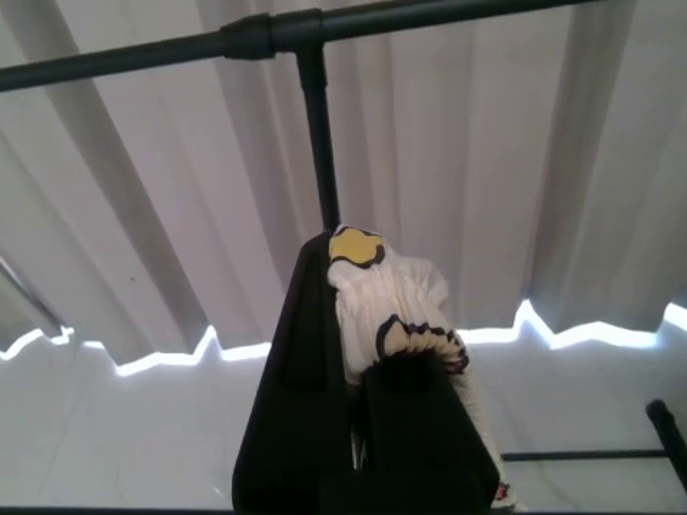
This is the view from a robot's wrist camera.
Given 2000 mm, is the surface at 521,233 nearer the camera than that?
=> Yes.
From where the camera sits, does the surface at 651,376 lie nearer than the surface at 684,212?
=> No.
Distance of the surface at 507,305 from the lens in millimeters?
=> 1340 mm.
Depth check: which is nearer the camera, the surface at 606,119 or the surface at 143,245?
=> The surface at 606,119.
